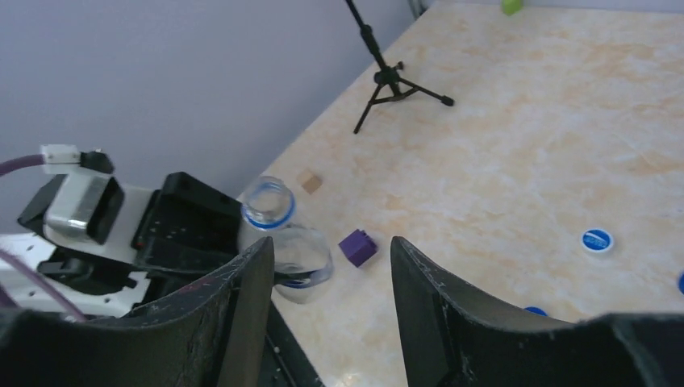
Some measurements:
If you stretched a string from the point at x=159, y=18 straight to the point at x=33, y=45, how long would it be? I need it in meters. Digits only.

0.183

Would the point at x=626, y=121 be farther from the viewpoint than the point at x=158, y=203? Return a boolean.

True

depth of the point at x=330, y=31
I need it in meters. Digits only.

0.773

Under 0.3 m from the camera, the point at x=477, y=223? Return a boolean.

False

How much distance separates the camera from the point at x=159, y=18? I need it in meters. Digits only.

0.588

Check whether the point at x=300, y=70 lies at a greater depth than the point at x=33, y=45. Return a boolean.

True

